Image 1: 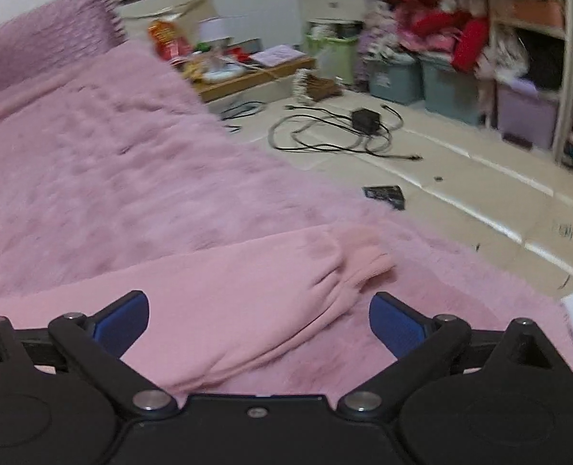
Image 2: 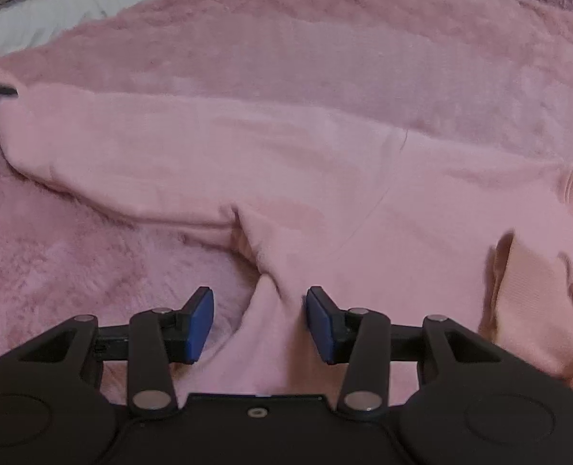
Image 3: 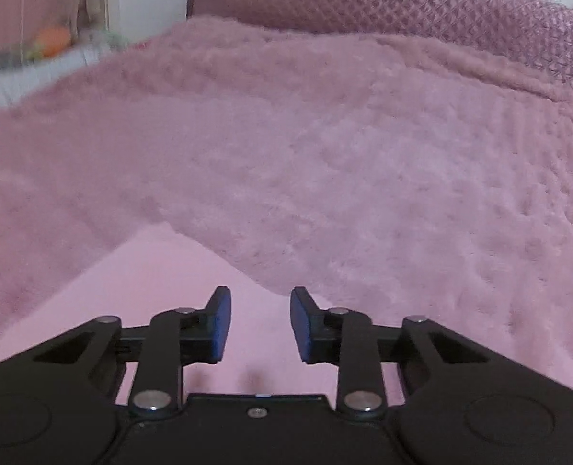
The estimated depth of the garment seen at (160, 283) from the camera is 12 inches.
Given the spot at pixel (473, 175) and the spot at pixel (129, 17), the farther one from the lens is the spot at pixel (129, 17).
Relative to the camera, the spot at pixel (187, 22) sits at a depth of 50 inches.
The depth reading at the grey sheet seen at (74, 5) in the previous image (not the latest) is 29 inches.
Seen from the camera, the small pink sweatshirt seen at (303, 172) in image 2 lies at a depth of 10 inches.
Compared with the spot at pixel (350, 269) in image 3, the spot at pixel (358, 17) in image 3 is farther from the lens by 33 inches.
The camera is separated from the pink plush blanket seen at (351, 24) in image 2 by 29 inches.
